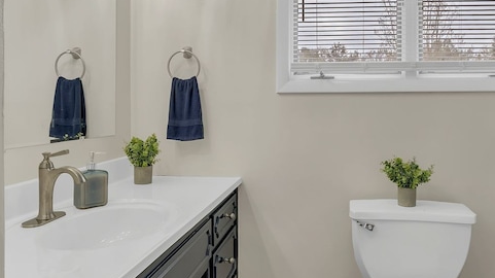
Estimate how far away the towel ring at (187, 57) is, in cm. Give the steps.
Edge pixels: (166, 63), (200, 63)
Real size ≈ 17.3 cm
Size in the image = 200 − 166 = 34 px
Focal length ≈ 490 px
Distance = focal length × real size / size in the image = 490 × 17.3 / 34 = 249.3 cm
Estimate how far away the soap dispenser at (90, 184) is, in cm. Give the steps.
Edge pixels: (92, 152), (92, 208)
Real size ≈ 20.5 cm
Size in the image = 208 − 152 = 56 px
Distance = focal length × real size / size in the image = 490 × 20.5 / 56 = 179.4 cm
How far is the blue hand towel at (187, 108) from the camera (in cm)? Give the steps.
Edge pixels: (181, 78), (185, 141)
Real size ≈ 31.0 cm
Size in the image = √((185 − 181)² + (141 − 78)²) = 63 px
Distance = focal length × real size / size in the image = 490 × 31.0 / 63 = 241.1 cm
